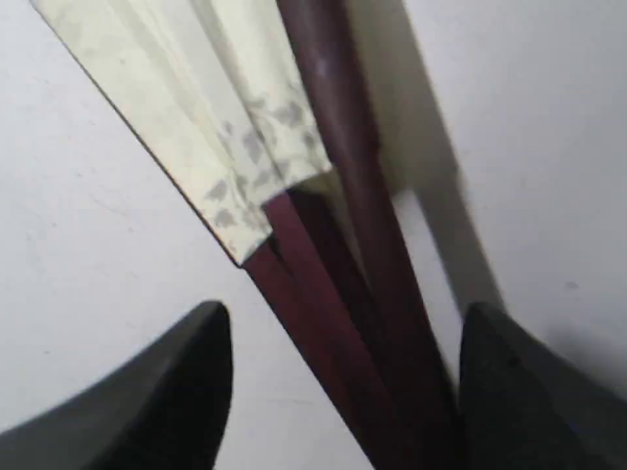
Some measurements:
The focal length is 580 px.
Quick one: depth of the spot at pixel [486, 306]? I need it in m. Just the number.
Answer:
0.114
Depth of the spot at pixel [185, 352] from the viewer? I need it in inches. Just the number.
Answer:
3.7
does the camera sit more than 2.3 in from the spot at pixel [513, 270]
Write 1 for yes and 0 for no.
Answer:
1
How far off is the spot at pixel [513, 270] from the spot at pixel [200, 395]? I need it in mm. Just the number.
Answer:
77
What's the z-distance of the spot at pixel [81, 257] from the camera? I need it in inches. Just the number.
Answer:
8.1
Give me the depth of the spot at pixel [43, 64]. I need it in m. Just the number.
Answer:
0.218
